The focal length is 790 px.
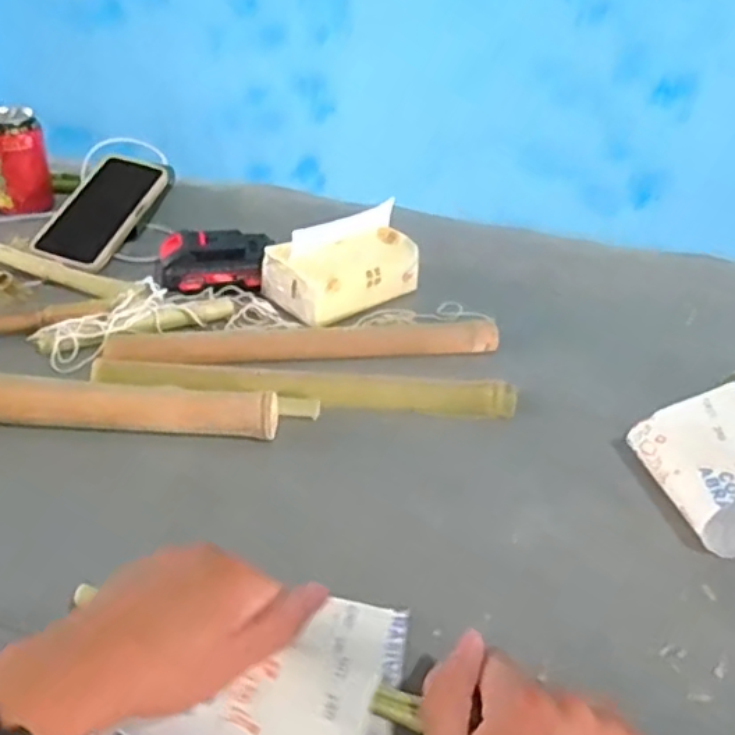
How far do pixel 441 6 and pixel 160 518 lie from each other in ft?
3.340

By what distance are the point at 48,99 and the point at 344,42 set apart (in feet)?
2.164

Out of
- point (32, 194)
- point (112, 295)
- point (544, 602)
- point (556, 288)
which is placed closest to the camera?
point (544, 602)

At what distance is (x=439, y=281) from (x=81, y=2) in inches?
43.28

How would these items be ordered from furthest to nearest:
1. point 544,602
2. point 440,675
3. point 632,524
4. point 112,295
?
1. point 112,295
2. point 632,524
3. point 544,602
4. point 440,675

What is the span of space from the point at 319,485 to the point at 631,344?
35.1 cm

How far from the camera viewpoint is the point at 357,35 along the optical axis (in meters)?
1.322

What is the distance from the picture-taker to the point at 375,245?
74.6 centimetres

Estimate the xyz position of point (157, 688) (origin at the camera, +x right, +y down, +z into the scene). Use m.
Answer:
(-0.100, 0.153, 0.377)

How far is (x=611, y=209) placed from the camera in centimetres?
133.9

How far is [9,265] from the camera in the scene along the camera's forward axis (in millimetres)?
776

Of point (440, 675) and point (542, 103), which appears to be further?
point (542, 103)

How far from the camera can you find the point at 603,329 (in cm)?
76.6

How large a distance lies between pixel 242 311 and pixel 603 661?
0.431m

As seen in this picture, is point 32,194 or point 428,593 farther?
point 32,194

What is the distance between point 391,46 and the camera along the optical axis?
1.313 meters

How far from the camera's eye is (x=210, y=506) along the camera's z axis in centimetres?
54.5

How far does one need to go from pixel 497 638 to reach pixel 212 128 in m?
1.273

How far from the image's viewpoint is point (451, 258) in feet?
2.683

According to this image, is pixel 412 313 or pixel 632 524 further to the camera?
pixel 412 313

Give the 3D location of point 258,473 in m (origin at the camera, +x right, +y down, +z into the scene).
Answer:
(-0.079, 0.077, 0.567)

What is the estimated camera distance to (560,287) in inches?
31.80

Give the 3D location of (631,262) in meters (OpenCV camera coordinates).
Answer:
(0.278, -0.111, 0.840)
